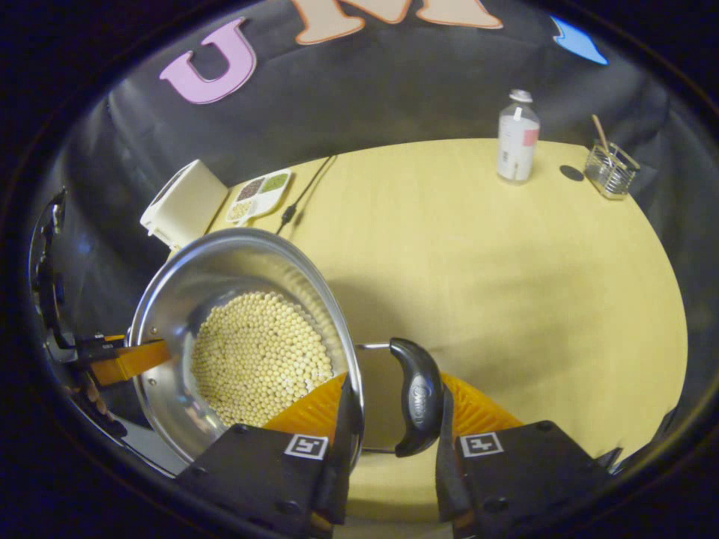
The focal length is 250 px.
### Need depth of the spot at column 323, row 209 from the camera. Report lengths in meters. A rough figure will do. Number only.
0.42

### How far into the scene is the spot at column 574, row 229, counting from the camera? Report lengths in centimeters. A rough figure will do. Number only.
25

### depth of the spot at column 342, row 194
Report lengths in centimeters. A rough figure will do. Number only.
43

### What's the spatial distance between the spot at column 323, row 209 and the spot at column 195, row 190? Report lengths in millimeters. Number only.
348

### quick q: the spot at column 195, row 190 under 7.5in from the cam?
no

